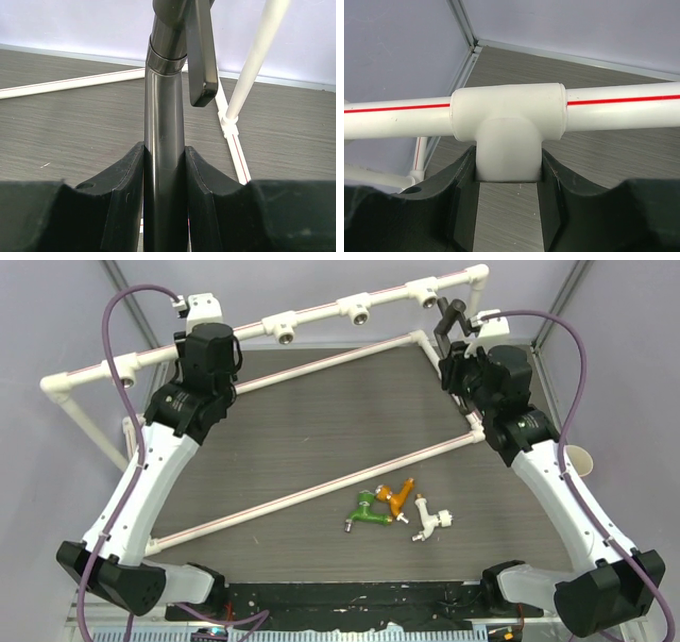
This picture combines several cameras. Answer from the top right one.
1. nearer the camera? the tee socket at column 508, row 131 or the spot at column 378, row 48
tee socket at column 508, row 131
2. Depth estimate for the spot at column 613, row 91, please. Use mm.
111
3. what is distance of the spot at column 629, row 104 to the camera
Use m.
0.106
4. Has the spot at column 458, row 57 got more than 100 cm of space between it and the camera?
no
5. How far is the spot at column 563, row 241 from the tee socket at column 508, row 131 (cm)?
5.6
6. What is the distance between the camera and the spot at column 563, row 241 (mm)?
78
